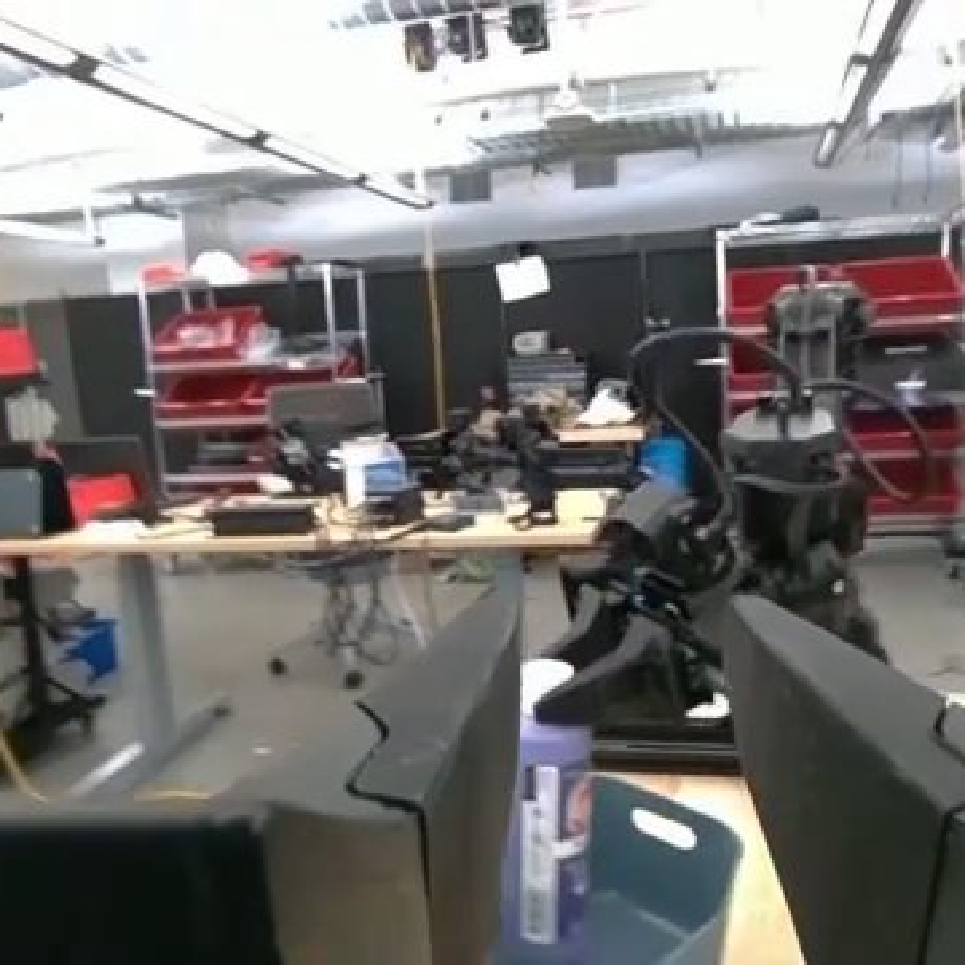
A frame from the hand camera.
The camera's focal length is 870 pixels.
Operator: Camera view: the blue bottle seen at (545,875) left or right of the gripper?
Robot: left
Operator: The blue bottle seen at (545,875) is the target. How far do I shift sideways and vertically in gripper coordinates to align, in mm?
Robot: 13 left; 296 down
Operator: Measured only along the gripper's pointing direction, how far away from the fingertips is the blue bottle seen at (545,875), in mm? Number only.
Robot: 268
